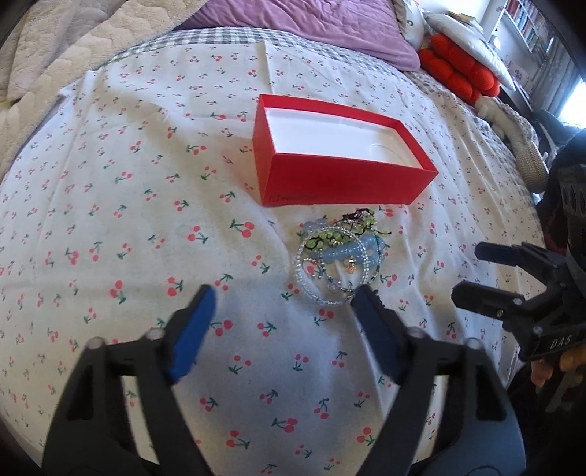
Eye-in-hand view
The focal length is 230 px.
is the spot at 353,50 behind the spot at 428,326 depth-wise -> Yes
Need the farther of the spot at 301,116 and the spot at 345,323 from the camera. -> The spot at 301,116
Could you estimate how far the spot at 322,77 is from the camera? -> Approximately 0.317 meters
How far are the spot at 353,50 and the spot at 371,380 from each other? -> Approximately 0.747 meters
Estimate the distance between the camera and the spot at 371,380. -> Approximately 0.136 meters
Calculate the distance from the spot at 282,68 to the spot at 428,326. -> Approximately 0.398 meters
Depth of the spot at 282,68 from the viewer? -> Approximately 0.294 meters
